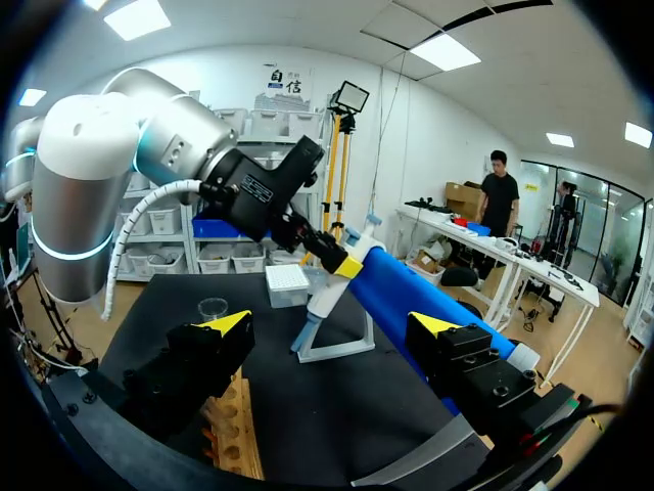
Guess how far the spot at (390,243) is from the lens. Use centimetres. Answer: 290.9 cm
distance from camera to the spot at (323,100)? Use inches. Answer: 80.9 in
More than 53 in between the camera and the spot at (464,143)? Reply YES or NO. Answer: YES
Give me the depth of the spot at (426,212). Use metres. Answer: 2.076 m
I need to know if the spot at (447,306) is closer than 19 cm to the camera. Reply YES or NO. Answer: YES
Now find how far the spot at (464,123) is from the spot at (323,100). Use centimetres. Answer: 248.1 cm
